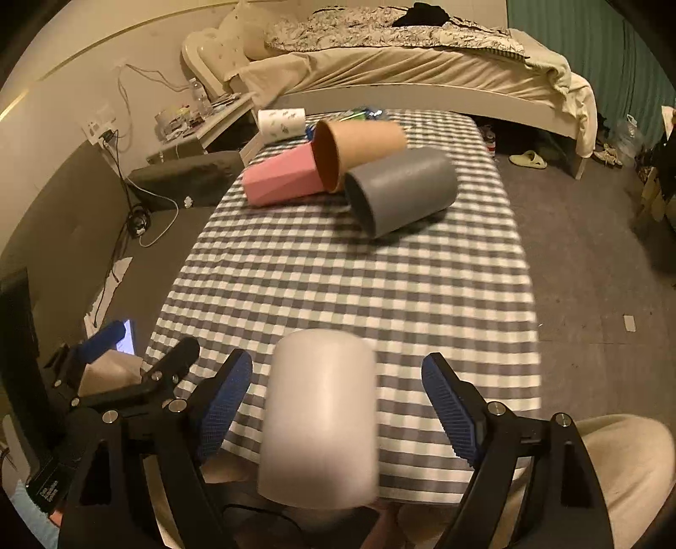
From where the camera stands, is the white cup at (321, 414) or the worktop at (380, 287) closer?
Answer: The white cup
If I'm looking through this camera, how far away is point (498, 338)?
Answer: 17.9 centimeters
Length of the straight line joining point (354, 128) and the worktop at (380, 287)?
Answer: 16.4 centimeters
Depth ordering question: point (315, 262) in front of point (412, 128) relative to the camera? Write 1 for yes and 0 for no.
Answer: 1
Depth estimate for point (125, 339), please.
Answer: 49.9 centimeters
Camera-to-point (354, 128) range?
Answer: 23.2 centimeters
